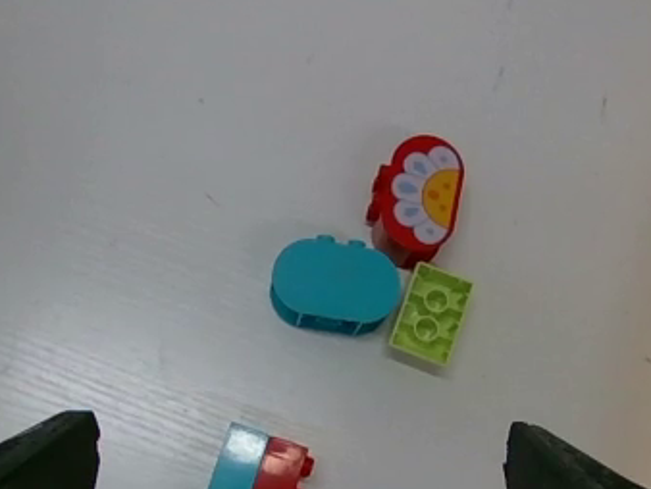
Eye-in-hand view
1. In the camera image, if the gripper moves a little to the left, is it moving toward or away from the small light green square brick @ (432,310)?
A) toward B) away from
B)
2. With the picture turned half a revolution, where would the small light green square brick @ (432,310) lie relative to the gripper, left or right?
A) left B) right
A)
